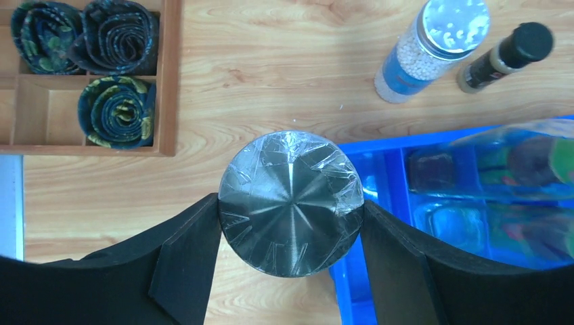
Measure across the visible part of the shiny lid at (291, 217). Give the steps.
True span ≈ 6.7 cm
Edges: (291, 131), (291, 276)
Apparent span = 276 − 131 = 145 px
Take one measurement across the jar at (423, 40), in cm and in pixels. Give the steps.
True span ≈ 5.3 cm
Edges: (409, 26), (450, 68)
Apparent span = √((450 − 409)² + (68 − 26)²) = 59 px
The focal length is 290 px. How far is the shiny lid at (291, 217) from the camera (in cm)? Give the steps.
Distance from the camera = focal length × true span ÷ apparent span = 290 × 6.7 ÷ 145 = 13.4 cm
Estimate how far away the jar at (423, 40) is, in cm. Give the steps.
Distance from the camera = focal length × true span ÷ apparent span = 290 × 5.3 ÷ 59 = 26.1 cm
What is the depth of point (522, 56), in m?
0.289
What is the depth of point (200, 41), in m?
0.395
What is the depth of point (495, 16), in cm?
39.8
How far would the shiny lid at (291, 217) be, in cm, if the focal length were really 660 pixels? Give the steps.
Distance from the camera = focal length × true span ÷ apparent span = 660 × 6.7 ÷ 145 = 30.5 cm
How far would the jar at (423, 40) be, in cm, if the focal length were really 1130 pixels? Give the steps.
Distance from the camera = focal length × true span ÷ apparent span = 1130 × 5.3 ÷ 59 = 101.5 cm
